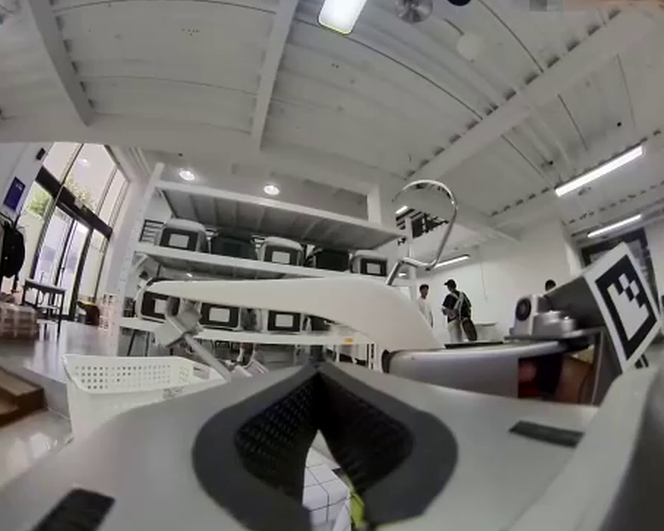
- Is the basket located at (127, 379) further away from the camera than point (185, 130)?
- No.
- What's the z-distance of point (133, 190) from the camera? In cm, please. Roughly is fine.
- About 428 cm.
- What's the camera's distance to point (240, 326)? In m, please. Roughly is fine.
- It's about 1.24 m away.
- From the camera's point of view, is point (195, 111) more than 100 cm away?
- Yes.
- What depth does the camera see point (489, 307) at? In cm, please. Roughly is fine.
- Depth: 439 cm.
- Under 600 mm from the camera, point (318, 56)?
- No.
